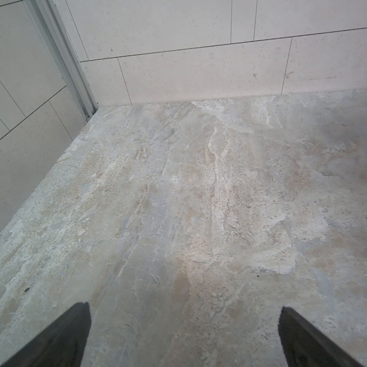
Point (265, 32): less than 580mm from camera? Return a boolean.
true
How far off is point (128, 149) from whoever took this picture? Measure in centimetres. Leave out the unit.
31.5
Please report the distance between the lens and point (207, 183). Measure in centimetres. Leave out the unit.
24.2
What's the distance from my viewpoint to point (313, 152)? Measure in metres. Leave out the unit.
0.250
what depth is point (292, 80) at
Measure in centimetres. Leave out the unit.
37.1
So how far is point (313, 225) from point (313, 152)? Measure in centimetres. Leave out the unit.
10.3
